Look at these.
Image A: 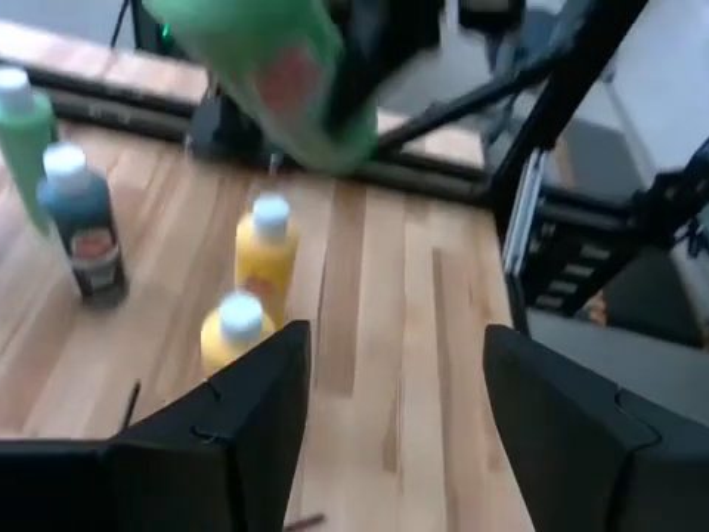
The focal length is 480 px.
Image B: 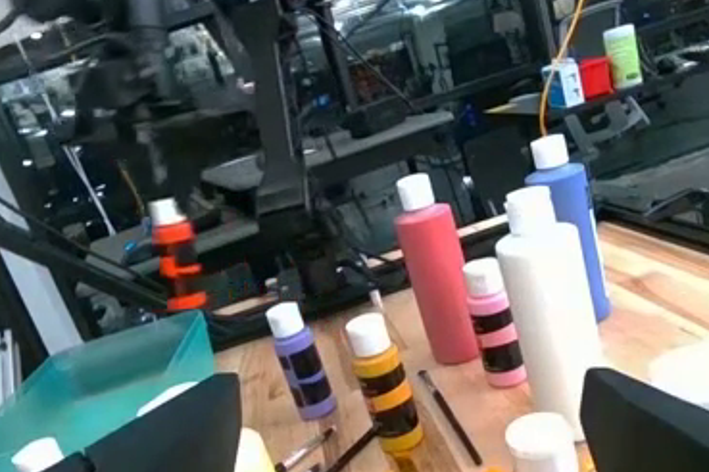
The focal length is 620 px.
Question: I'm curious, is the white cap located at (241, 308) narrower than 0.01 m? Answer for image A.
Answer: No.

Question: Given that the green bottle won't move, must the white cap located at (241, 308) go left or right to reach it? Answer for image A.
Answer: Left.

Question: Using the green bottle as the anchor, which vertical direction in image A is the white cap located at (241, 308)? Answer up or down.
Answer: Down.

